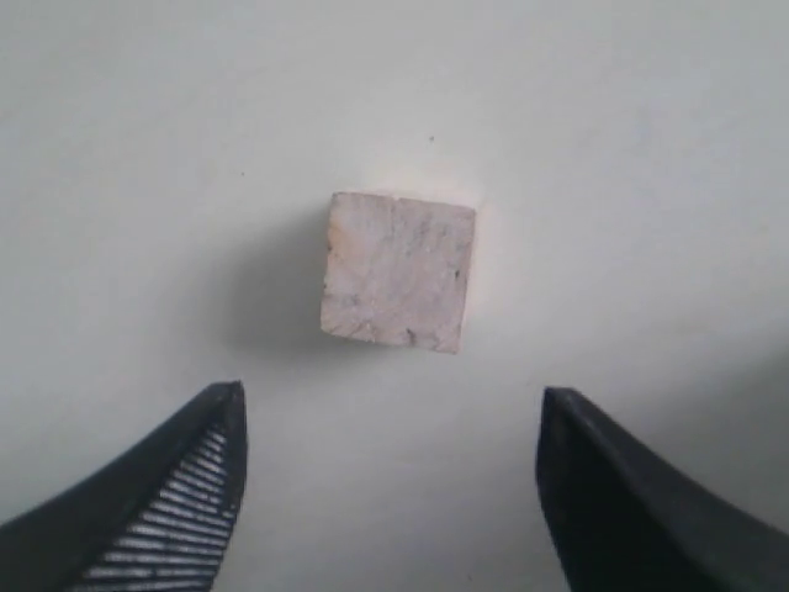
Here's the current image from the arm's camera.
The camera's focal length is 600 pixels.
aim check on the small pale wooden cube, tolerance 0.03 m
Yes

